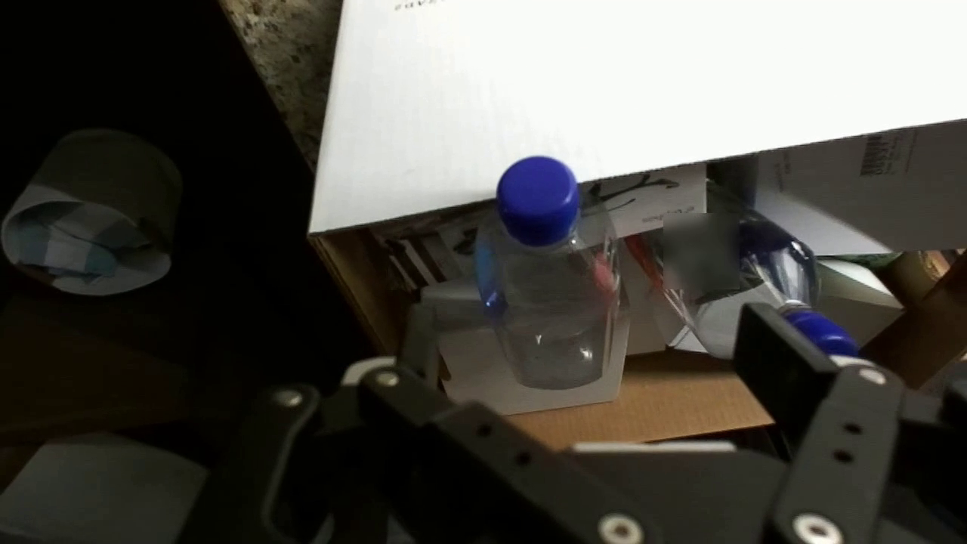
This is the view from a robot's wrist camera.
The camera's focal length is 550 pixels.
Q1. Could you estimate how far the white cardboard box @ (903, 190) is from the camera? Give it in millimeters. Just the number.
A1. 322

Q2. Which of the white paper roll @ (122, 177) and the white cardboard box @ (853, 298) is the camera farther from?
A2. white paper roll

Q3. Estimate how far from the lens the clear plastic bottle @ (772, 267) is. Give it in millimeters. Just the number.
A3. 275

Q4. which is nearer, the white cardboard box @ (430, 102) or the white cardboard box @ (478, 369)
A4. white cardboard box @ (430, 102)

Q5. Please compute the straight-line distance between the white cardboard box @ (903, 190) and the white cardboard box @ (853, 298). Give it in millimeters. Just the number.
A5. 112

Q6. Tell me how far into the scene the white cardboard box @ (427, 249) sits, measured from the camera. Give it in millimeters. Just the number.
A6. 310

